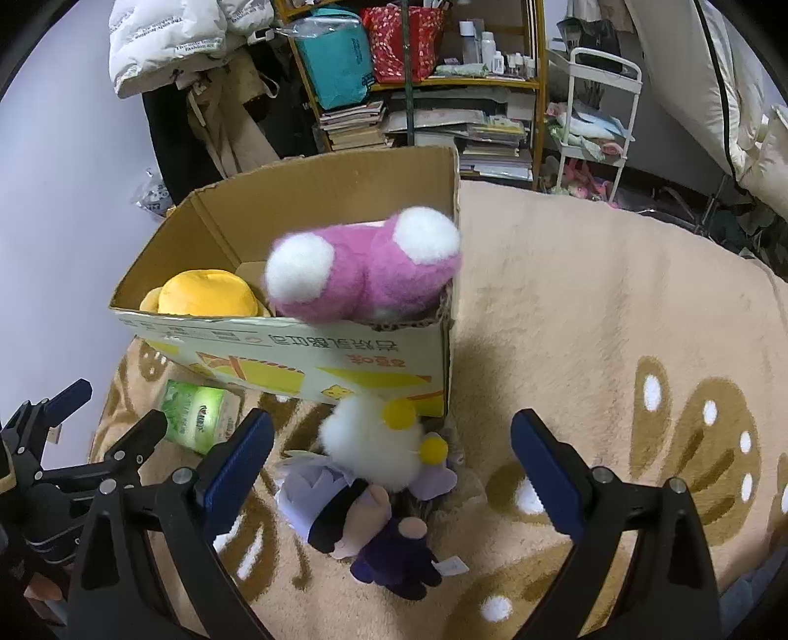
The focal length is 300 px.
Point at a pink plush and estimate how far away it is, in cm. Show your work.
Position in the image: (343, 272)
Opposite edges: (268, 294), (459, 251)
Size in pixels = √((459 − 268)² + (294 − 251)²) = 196 px
Real size ≈ 5.8 cm
Depth = focal length × real size ÷ size in pixels = 300 × 5.8 ÷ 196 = 8.9 cm
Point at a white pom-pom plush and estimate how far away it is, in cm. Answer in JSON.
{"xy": [299, 265], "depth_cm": 8.2}
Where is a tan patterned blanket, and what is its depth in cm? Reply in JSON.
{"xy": [641, 338], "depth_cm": 19.1}
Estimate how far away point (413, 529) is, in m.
0.125
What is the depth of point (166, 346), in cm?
18.4
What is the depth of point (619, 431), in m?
0.162
